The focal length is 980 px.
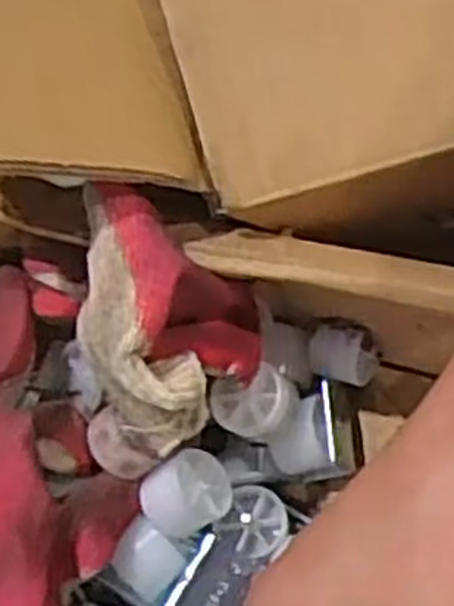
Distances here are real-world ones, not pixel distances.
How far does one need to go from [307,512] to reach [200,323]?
0.376ft

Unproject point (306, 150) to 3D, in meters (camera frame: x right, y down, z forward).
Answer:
(0.032, -0.061, 0.394)

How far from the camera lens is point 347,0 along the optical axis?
40.1 cm

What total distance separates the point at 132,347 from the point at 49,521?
0.089 metres

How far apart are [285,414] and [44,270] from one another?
12.6 cm

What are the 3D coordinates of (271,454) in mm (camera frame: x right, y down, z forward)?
(21, 72, 462)

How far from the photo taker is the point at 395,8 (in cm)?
39.7

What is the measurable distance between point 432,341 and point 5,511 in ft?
0.647

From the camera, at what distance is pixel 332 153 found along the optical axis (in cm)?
39.2

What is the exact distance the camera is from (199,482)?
1.456ft

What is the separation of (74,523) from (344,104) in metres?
0.209

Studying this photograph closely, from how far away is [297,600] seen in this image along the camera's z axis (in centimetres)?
24.3

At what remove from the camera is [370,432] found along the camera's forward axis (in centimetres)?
48.4

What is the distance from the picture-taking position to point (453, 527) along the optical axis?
8.66 inches

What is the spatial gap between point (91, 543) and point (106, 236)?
0.445 feet

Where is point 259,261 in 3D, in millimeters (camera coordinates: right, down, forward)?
(13, -16, 398)

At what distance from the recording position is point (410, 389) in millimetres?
482

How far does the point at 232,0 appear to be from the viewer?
15.81 inches
